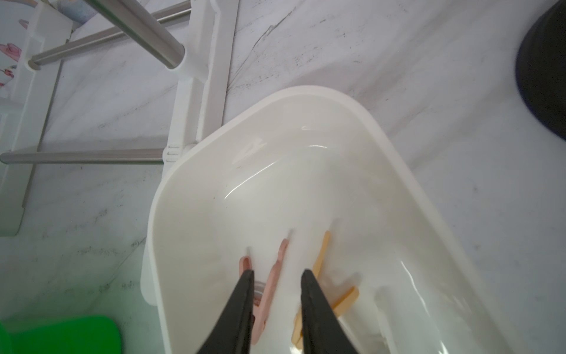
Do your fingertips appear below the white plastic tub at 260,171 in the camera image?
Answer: yes
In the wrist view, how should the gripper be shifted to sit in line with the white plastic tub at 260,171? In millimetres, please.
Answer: left by 16 and up by 8
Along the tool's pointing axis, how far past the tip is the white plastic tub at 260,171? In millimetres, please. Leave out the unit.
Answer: 95
